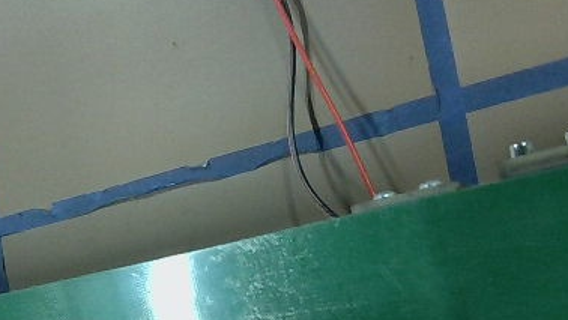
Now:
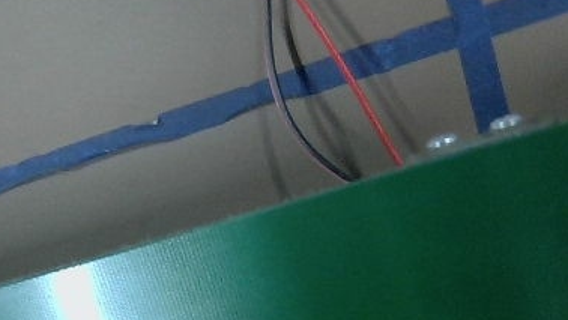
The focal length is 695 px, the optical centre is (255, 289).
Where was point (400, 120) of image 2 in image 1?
[390, 175]
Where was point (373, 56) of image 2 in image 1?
[373, 123]
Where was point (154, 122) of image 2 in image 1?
[204, 165]
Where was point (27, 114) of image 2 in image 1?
[112, 153]
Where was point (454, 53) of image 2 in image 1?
[435, 124]
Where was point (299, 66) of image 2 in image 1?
[316, 128]
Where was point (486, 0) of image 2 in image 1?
[463, 84]
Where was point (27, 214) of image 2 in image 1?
[106, 229]
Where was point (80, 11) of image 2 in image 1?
[156, 77]
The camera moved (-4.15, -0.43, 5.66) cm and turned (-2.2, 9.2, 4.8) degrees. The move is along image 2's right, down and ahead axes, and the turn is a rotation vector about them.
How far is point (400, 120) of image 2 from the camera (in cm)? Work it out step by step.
Match in image 1: (390, 175)
Lens distortion: small
Without the rotation = (390, 175) rotated by (2.2, -9.2, -4.8) degrees = (266, 143)
Shift in x = 266 - 400 = -134 px
Pixels from centre = 266 - 255 = 11 px
Depth = (focal length * move right - pixels from centre * move ahead) / shift = (695 * (-4.15) - 11 * 5.66) / (-134) = (-2884.25 - 62.26) / (-134) = -2946.51 / (-134) = 22.0 cm
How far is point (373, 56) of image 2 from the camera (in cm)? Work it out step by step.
Match in image 1: (373, 123)
Lens distortion: small
Without the rotation = (373, 123) rotated by (2.2, -9.2, -4.8) degrees = (246, 92)
Shift in x = 246 - 373 = -127 px
Pixels from centre = 246 - 255 = -9 px
Depth = (focal length * move right - pixels from centre * move ahead) / shift = (695 * (-4.15) - (-9) * 5.66) / (-127) = (-2884.25 - (-50.94)) / (-127) = -2833.31 / (-127) = 22.3 cm
